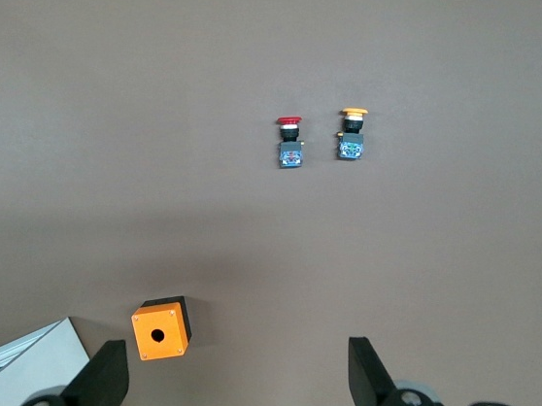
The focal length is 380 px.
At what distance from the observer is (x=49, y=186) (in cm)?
62.0

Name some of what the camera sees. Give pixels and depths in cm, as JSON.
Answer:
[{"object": "cabinet", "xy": [9, 376], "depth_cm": 47.7}]

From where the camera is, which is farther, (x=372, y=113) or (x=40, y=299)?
(x=40, y=299)

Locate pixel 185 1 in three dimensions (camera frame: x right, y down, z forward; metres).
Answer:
(-0.134, -0.314, 0.584)

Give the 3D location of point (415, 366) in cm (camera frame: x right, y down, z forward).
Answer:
(25.2, 28.6, 65.4)

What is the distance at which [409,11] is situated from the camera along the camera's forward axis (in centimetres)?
58.3

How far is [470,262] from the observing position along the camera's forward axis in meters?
0.63

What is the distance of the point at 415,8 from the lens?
22.93 inches

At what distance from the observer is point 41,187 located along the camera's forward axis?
62.0 cm

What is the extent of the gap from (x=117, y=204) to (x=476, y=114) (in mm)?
601

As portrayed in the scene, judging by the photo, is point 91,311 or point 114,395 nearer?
point 114,395

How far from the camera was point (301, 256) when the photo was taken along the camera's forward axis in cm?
63.1

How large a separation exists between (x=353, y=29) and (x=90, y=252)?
1.846 feet

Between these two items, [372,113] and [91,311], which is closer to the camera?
[372,113]

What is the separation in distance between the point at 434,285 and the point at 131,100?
587 mm

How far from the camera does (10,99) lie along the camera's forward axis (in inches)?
23.73

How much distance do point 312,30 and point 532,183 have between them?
43.1 centimetres

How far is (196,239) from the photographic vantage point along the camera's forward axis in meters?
0.63
